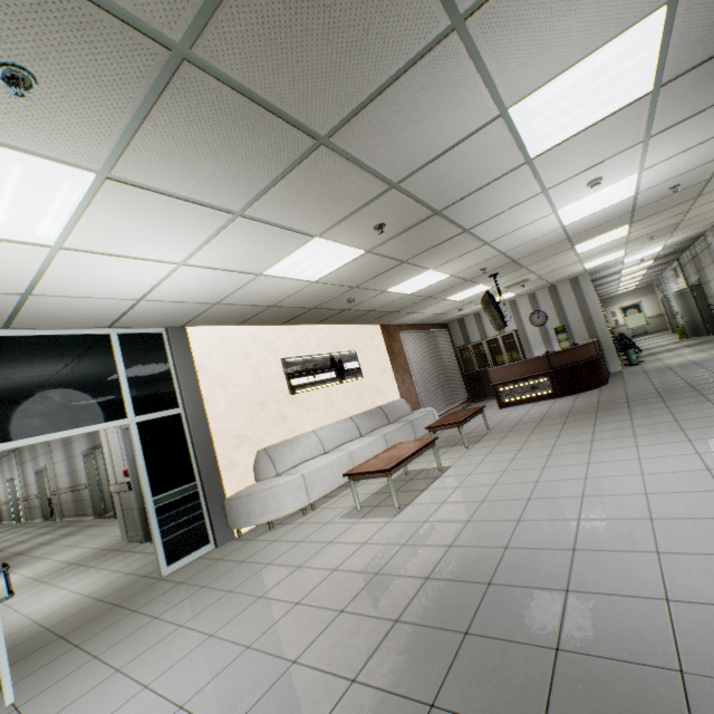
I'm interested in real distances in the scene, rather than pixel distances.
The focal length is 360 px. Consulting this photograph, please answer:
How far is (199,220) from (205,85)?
50.2 inches

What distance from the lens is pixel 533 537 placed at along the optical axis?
2994mm

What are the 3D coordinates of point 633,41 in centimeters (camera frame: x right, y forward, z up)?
(183, 236, 209)

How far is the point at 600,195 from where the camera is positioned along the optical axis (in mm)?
5016

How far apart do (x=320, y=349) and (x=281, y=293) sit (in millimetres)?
2784

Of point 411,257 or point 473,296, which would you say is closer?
point 411,257

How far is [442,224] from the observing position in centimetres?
447

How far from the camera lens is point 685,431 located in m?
4.45

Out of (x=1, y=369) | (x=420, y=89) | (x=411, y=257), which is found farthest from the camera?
(x=411, y=257)

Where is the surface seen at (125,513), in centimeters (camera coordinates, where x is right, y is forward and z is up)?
(-448, 691, -304)

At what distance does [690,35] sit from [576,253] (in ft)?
21.6

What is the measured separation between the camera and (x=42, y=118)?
1.78 meters

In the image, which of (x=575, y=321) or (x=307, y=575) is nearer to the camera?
(x=307, y=575)

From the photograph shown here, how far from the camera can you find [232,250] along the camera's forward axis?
11.9ft

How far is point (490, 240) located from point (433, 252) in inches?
38.6

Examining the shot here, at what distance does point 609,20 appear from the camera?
84.5 inches

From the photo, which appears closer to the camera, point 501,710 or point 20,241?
point 501,710

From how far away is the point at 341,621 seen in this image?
2.59m

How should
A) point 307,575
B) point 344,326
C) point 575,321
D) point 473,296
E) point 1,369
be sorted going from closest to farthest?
point 307,575 < point 1,369 < point 344,326 < point 473,296 < point 575,321

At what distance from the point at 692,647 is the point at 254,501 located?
4.62 metres

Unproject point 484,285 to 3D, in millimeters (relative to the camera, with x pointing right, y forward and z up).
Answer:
(3218, 8992, 1812)

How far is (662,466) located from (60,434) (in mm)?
6541

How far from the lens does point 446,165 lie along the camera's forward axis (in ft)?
10.5
